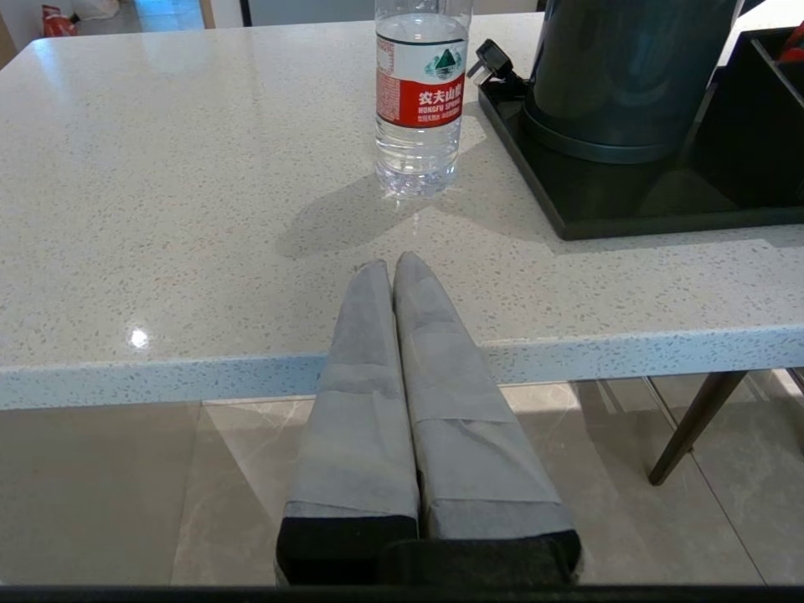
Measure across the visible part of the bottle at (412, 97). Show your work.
Physical span: about 6.0 cm
Edges: (377, 97), (461, 97)
Apparent span = 461 - 377 = 84 px
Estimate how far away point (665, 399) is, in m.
1.330
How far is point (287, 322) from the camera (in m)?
0.343
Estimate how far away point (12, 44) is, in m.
2.796
